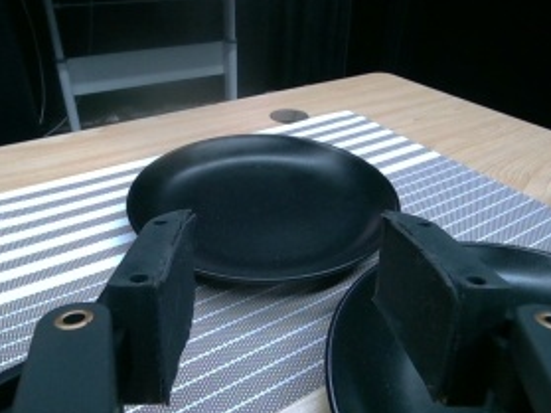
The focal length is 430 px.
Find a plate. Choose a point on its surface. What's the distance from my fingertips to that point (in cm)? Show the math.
Where the fingertips would meet: at (283, 249), depth ≈ 11.4 cm
Plate: at (287, 198), depth ≈ 36.7 cm
Forward = object depth - fingertip depth = 36.7 - 11.4 = 25.3 cm
Right of the fingertips ≈ 2.5 cm
Down from the fingertips ≈ -2.6 cm
Distance = √(forward² + right² + down²) = √(25.3² + 2.5² + (-2.6)²) = 25.6 cm
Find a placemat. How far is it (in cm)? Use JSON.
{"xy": [48, 236], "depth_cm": 33.5}
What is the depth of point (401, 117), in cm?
54.1
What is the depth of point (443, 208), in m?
0.373
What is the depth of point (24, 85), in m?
1.432
